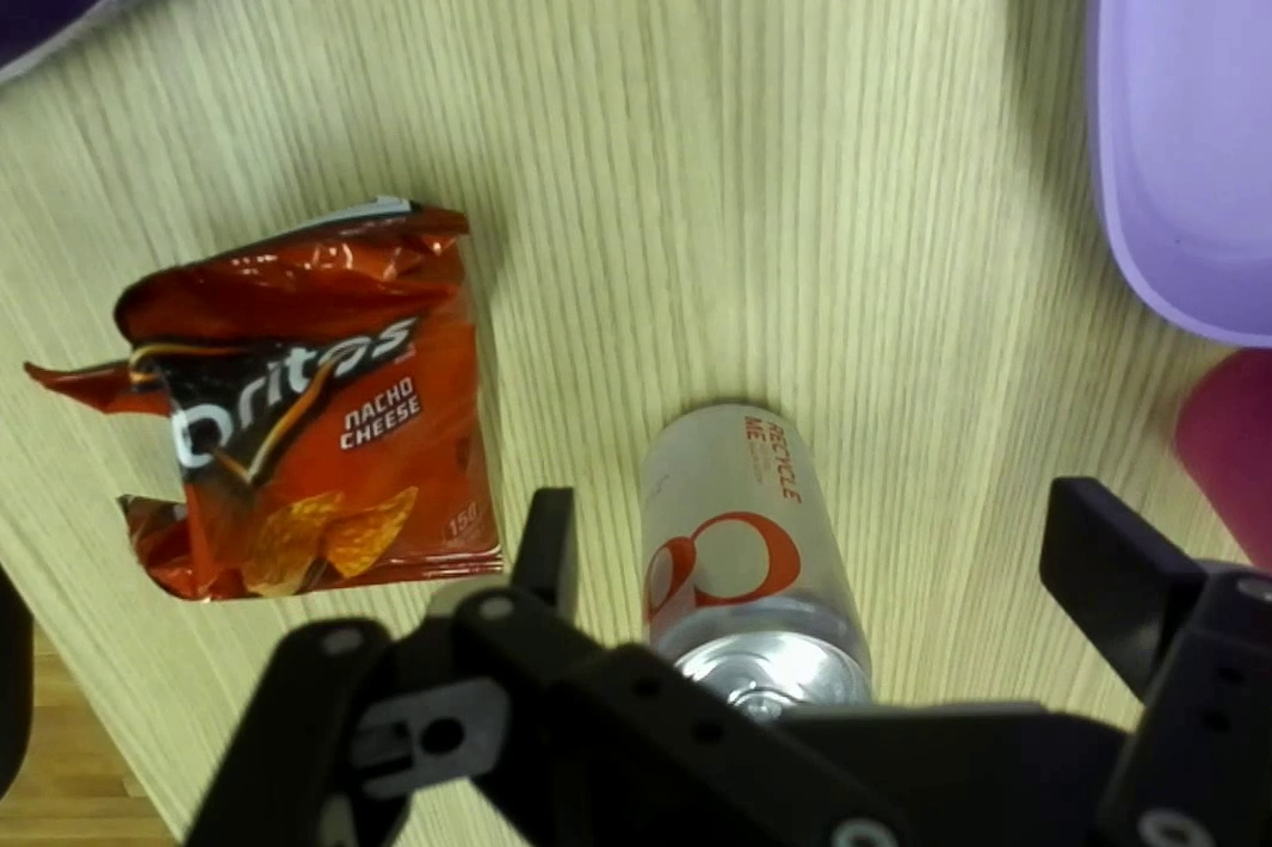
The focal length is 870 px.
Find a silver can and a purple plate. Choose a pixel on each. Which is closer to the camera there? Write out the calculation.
Silver can: at (748, 594), depth ≈ 20.8 cm
Purple plate: at (1246, 162), depth ≈ 24.4 cm
Compare the depths: 20.8 < 24.4
Answer: silver can
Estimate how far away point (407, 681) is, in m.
0.111
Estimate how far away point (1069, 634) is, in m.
0.341
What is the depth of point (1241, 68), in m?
0.231
